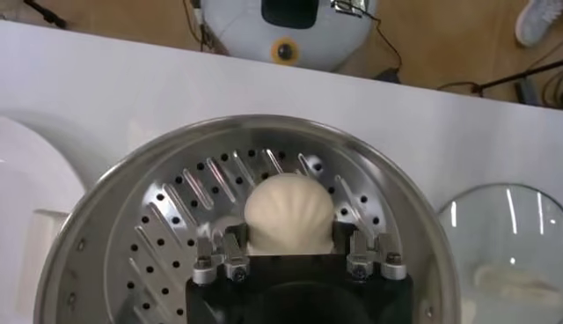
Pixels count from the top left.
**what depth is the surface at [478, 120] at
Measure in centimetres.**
Approx. 44 centimetres

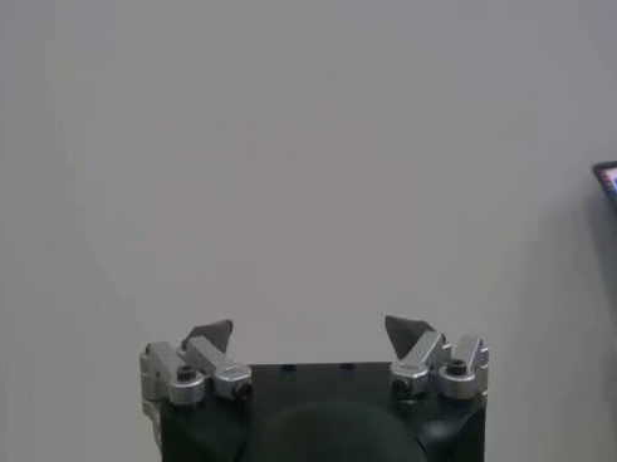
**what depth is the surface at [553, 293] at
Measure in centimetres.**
Approx. 61 centimetres

